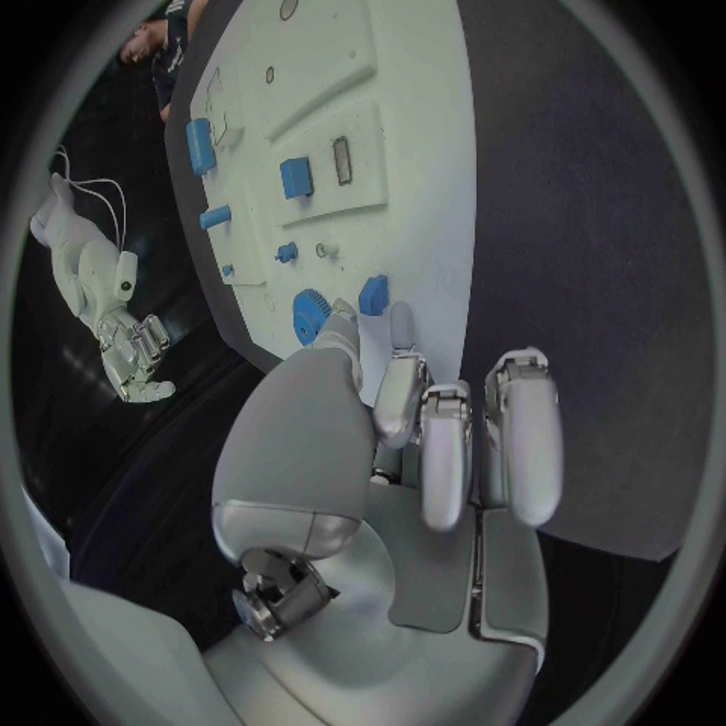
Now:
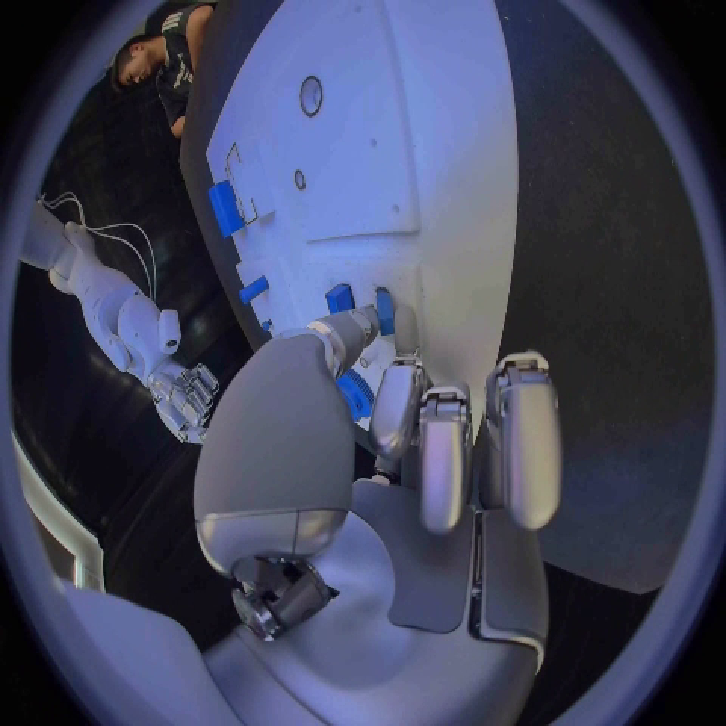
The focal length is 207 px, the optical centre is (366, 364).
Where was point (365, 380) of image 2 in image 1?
[326, 298]
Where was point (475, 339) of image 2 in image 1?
[450, 168]
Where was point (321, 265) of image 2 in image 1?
[281, 154]
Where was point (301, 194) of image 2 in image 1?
[270, 87]
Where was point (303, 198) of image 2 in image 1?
[270, 91]
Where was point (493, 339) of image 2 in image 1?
[472, 162]
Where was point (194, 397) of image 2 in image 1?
[142, 342]
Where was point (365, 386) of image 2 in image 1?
[325, 304]
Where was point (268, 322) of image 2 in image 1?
[229, 268]
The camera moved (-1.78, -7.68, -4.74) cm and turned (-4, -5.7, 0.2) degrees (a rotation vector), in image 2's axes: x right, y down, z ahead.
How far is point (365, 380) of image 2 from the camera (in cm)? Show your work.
Match in image 1: (326, 298)
Lens distortion: too large to triangulate
Depth by eye ≈ 23.3 cm
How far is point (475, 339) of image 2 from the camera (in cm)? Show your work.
Match in image 1: (450, 168)
Lens distortion: too large to triangulate
Depth by eye ≈ 12.2 cm
